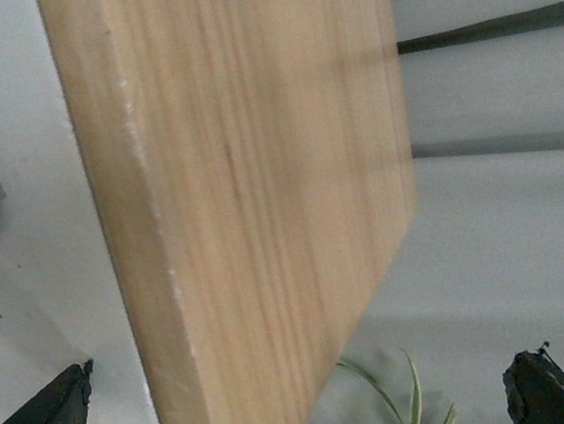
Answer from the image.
Compute the depth of the surface at <402, 219> in camera coordinates. Roughly is fine. Say it as you would aloud. Answer: twenty-seven centimetres
How do the surface at <280, 287> and the surface at <124, 193> compare, which is closer to the camera? Answer: the surface at <124, 193>
How much further from the lens than the surface at <296, 116> is the surface at <509, 62>? Roughly is fine. Say it as you would aloud. Answer: eighteen centimetres
dist the surface at <280, 287> to the surface at <392, 107>? Roughly is fine. Say it as you would aloud. Answer: eighteen centimetres
Determine whether the surface at <392, 107> or the surface at <371, 414> is closer to the camera. Answer: the surface at <392, 107>
Estimate, in the real 3D scene, the distance from the surface at <402, 219> to the surface at <509, 62>. Roughly is fine. Say it as you would aloud. Answer: thirteen centimetres
